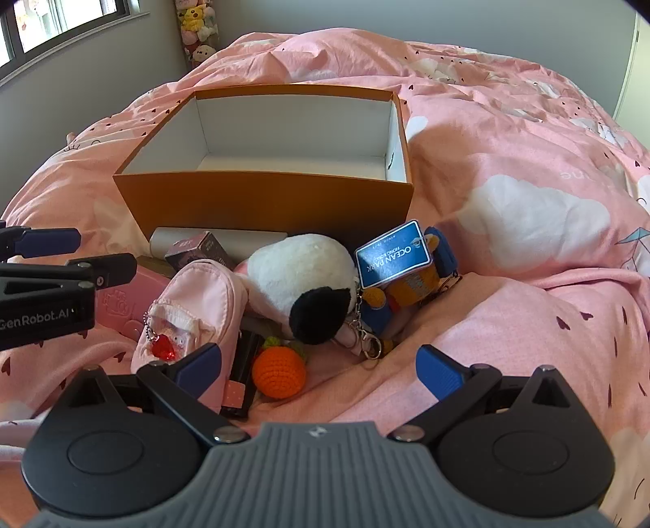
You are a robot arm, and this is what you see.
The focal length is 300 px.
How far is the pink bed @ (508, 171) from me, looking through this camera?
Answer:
10.6 inches.
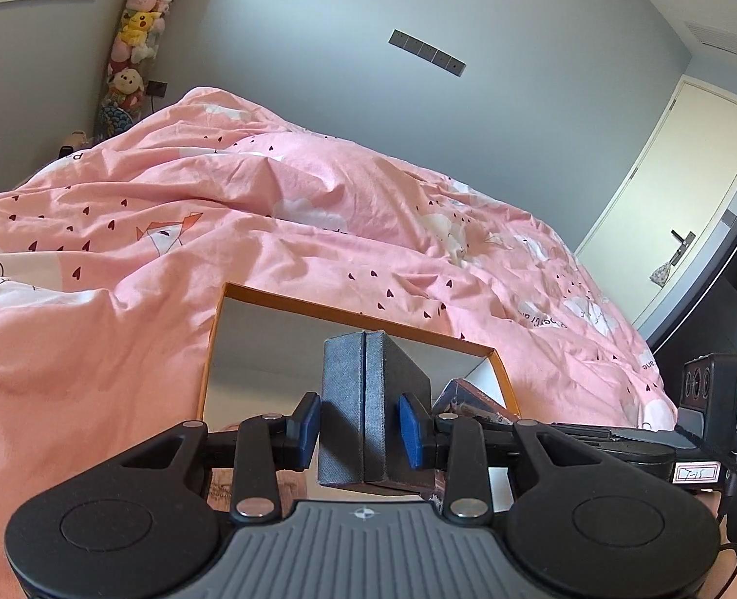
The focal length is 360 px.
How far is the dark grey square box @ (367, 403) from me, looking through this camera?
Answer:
5.1 inches.
